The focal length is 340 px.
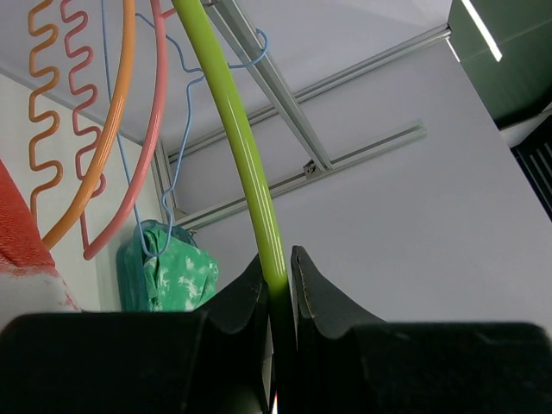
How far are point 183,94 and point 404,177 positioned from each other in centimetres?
63.8

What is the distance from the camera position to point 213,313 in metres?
0.076

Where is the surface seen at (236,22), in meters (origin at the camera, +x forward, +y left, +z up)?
(0.348, 0.045, 0.192)

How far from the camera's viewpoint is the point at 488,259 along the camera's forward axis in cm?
81.1

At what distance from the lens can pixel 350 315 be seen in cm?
7.4

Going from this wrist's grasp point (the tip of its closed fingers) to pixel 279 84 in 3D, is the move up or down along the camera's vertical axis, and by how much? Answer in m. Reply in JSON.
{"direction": "up", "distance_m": 0.191}

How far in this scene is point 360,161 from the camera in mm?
847

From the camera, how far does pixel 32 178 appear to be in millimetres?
620

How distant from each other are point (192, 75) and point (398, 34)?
1.907ft

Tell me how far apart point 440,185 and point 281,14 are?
0.577m

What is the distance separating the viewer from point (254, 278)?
10.1 cm

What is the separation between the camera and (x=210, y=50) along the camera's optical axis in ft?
0.310

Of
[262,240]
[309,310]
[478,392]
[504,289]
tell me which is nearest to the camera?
[478,392]

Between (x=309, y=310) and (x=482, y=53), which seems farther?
(x=482, y=53)

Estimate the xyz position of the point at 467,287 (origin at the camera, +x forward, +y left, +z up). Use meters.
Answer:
(0.811, -0.455, -0.194)

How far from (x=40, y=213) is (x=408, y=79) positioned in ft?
3.156

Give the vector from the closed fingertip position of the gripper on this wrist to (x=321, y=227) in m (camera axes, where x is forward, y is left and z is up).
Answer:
(0.807, -0.115, -0.037)

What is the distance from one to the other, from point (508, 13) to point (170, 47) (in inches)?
63.03

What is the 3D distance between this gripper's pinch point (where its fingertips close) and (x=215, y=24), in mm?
292

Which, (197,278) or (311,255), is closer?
(197,278)

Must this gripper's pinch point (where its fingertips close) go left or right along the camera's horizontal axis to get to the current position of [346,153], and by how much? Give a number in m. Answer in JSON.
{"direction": "right", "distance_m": 0.162}

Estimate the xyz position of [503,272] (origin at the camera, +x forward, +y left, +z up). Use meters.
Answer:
(0.795, -0.532, -0.156)

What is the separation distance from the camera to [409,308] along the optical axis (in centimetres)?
84.0

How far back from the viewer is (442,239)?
85.1 centimetres

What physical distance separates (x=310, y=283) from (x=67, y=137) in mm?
822

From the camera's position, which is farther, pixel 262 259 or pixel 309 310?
pixel 262 259

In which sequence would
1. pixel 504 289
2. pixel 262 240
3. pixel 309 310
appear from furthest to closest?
pixel 504 289 > pixel 262 240 > pixel 309 310
